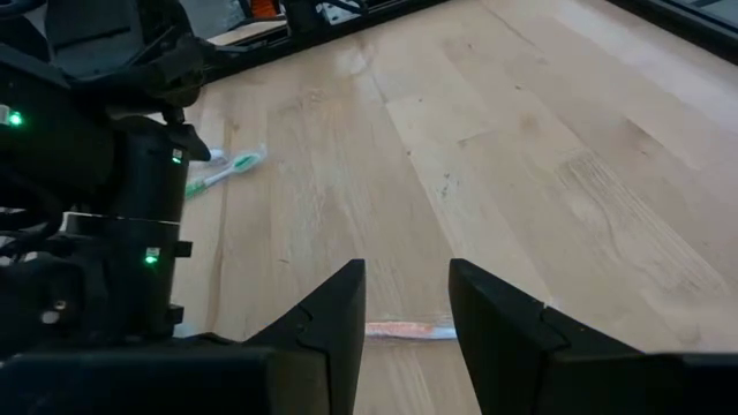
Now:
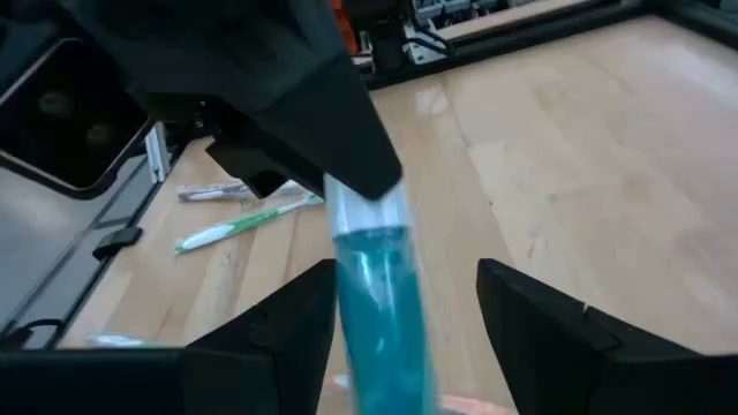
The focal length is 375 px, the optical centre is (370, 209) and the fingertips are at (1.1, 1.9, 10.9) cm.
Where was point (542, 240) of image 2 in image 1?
[454, 181]
